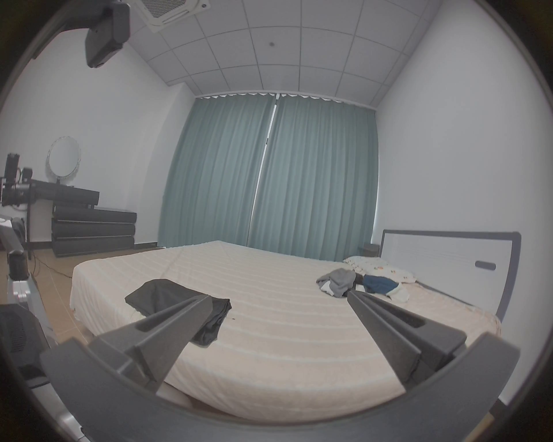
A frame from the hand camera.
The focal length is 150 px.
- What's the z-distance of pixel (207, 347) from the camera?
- 10.7 inches.
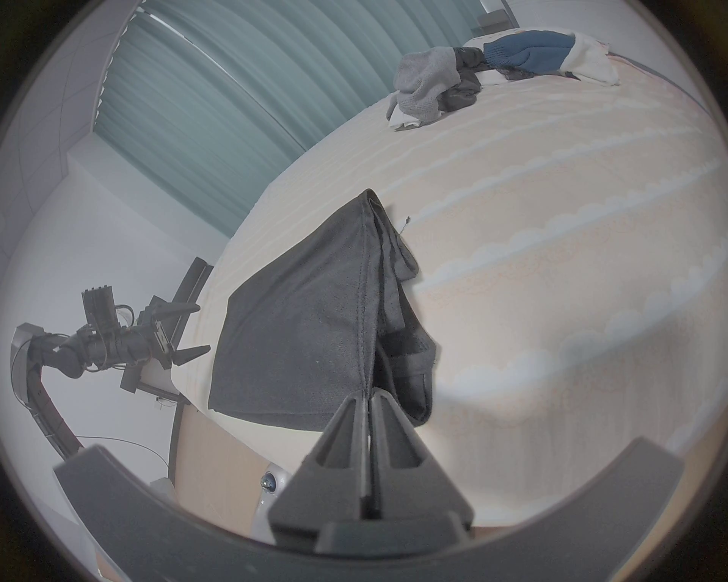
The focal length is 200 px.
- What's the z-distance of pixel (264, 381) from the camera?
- 6.3 inches.
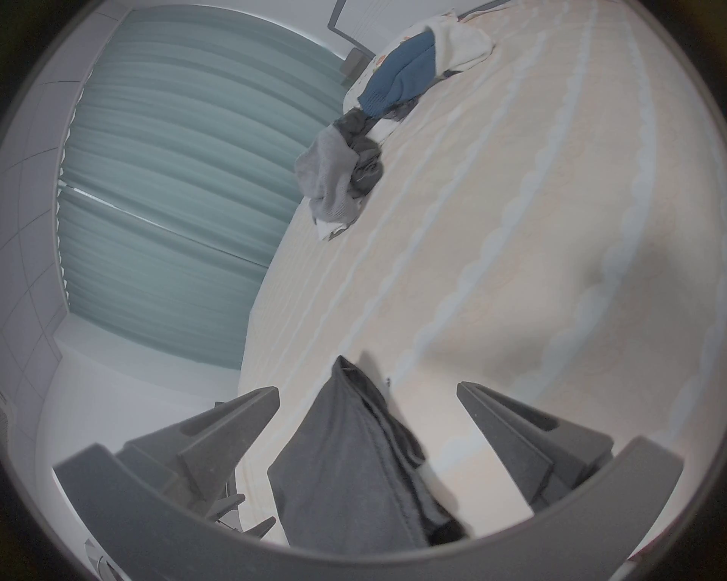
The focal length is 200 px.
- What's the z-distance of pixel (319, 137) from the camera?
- 12.3 inches.
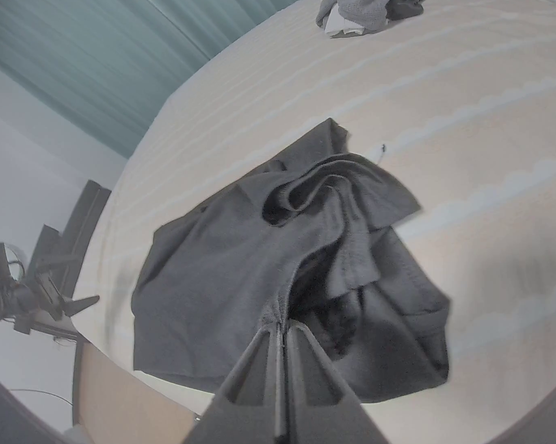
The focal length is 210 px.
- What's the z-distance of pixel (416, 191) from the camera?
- 5.2 inches.
